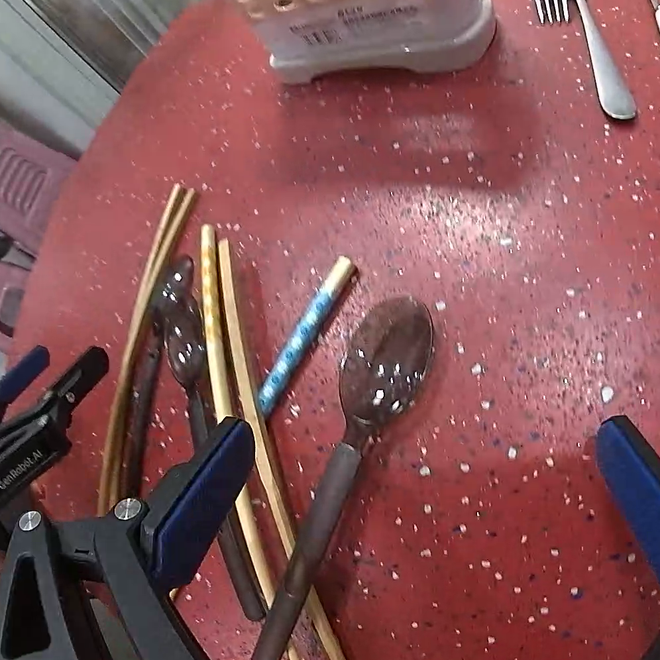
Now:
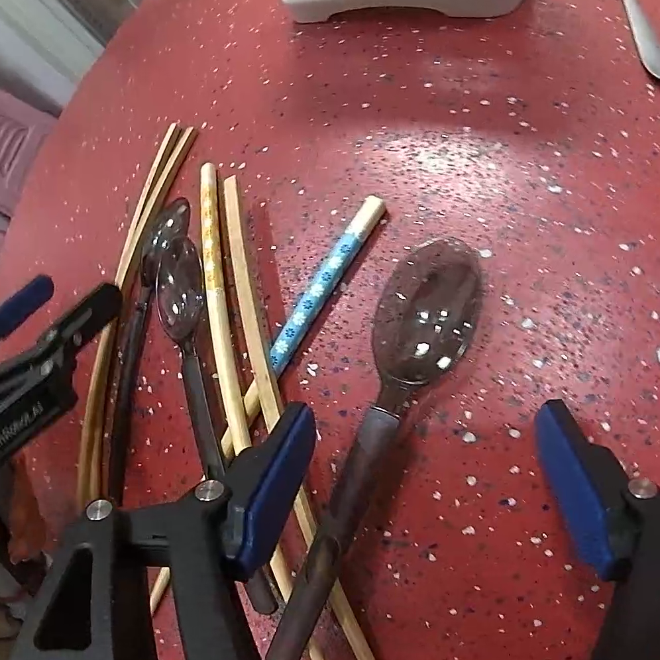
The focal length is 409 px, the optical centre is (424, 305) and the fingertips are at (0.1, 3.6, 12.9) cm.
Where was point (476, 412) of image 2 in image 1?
[430, 448]
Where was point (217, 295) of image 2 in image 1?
[215, 346]
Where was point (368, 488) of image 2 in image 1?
[336, 513]
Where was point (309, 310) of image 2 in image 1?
[290, 360]
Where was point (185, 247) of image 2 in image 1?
[188, 302]
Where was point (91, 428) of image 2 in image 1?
[111, 459]
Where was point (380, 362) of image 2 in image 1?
[346, 405]
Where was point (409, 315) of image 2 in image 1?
[372, 364]
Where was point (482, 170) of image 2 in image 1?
[440, 227]
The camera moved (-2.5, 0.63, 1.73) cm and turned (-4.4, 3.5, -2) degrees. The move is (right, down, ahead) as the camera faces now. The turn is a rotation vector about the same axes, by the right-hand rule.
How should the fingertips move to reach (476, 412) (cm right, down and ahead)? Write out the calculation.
In image 1: (430, 448)
Lens distortion: small
Without the rotation = (430, 448) rotated by (4.4, -3.5, 2) degrees = (401, 413)
Parallax in x = 401 - 476 = -75 px
Pixels from centre = 401 - 424 = -23 px
Depth = (focal length · move right - pixels from centre · move ahead) / parallax = (409 · (-2.5) - (-23) · 1.73) / (-75) = (-1022.5 - (-39.79)) / (-75) = -982.71 / (-75) = 13.1 cm
Right of the camera = (x - centre x) · depth / focal length = (476 - 424) · 13.1 / 409 = 1.7 cm
Down from the camera = (y - centre y) · depth / focal length = (412 - 305) · 13.1 / 409 = 3.4 cm
From the fingertips = (right, down, depth) - fingertips = (1.7, 3.4, 13.1) - (0.1, 3.6, 12.9) = (1.6, -0.2, 0.2) cm
Between the fingers? yes
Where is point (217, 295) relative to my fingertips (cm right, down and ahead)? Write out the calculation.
In image 1: (215, 346)
Lens distortion: too large to triangulate
Depth ≈ 15.3 cm
Right of the camera ≈ -8.5 cm
Down from the camera ≈ -0.4 cm
From the fingertips = (right, down, depth) - fingertips = (-8.5, -0.4, 15.3) - (0.1, 3.6, 12.9) = (-8.6, -4.0, 2.4) cm
Between the fingers? no
